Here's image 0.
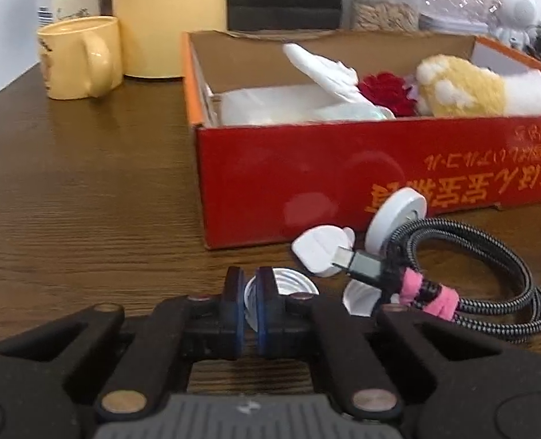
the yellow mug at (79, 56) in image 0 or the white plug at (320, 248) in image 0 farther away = The yellow mug.
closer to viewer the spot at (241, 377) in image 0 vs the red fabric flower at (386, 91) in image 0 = The spot at (241, 377) in image 0.
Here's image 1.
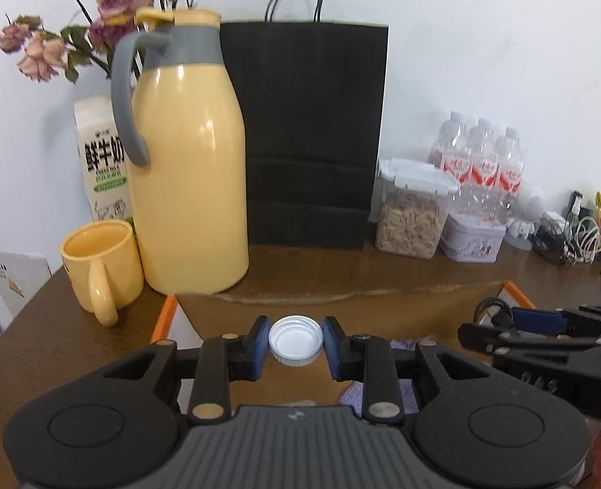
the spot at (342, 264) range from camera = 0.42m.
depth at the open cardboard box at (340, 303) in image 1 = 0.24m.
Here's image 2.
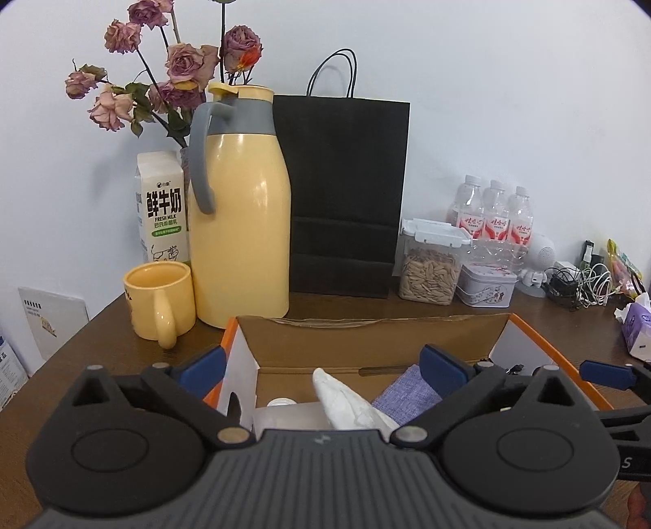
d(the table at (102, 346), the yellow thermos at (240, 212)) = 0.26m.
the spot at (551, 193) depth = 0.54m.
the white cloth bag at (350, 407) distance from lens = 0.19m.
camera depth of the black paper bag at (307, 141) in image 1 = 0.39m.
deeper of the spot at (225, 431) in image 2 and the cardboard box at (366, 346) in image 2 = The cardboard box at (366, 346) in image 2.
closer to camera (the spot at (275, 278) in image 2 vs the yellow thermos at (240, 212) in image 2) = The yellow thermos at (240, 212) in image 2.
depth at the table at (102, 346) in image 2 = 0.31m.
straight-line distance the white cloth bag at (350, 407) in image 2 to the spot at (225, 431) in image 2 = 0.14m.
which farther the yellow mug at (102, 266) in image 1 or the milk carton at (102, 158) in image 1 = The milk carton.
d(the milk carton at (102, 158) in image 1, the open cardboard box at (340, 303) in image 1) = 0.35m.
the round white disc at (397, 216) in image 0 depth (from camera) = 0.20m.
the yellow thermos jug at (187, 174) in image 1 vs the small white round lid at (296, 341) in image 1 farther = The yellow thermos jug.
